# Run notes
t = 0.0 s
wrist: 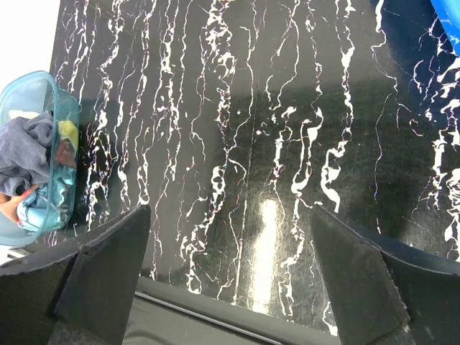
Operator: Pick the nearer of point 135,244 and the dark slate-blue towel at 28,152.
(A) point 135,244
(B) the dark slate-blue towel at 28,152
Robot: A
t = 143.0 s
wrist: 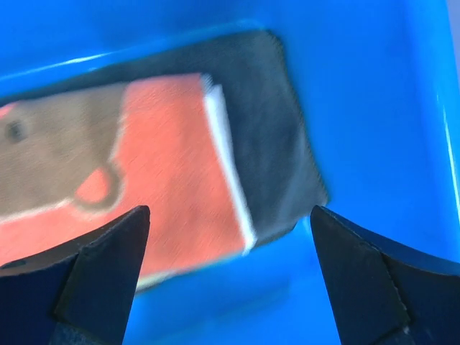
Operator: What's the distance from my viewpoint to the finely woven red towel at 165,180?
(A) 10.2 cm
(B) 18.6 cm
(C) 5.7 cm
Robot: B
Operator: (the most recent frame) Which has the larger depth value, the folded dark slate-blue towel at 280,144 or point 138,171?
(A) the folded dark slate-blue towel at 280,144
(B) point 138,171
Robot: A
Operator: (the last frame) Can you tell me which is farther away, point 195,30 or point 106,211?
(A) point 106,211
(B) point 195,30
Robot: B
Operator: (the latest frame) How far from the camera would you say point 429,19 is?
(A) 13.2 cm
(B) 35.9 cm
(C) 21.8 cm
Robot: A
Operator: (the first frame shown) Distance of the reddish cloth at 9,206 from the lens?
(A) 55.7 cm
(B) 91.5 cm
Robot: A
